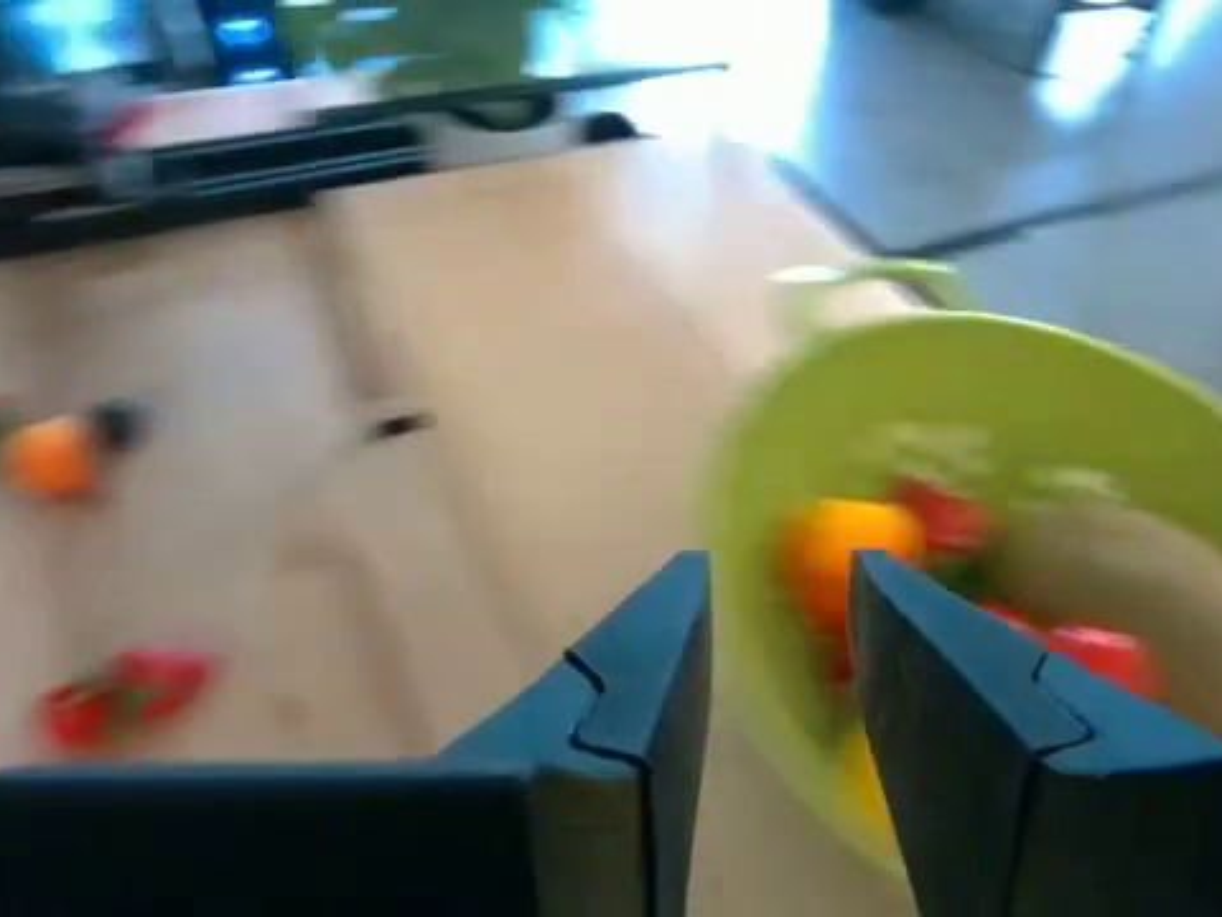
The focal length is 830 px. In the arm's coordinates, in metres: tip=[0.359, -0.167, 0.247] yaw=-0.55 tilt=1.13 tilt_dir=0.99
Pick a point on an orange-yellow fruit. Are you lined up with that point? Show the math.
Orange-yellow fruit: at (52, 444)
Where the gripper would land if lowered vertically: below the image
Offset right in the image ≈ -0.308 m
Offset up in the image ≈ 0.205 m
Image right, in the arm's axes = (cos(yaw), sin(yaw)) = (cos(-0.55), sin(-0.55)) = (0.853, -0.523)
Image up, in the arm's axes = (-sin(yaw), cos(yaw)) = (0.523, 0.853)
Move = offset right × image right + offset up × image up = -0.308 × (0.853, -0.523) + 0.205 × (0.523, 0.853) = (-0.156, 0.336) m
Goal = tip + move = (0.359, -0.167) + (-0.156, 0.336) = (0.203, 0.169) m
Length of the move = √((-0.156)² + 0.336²) = 0.370 m
Lined up (within 0.02 m)? 0.370 ≥ 0.02, so no
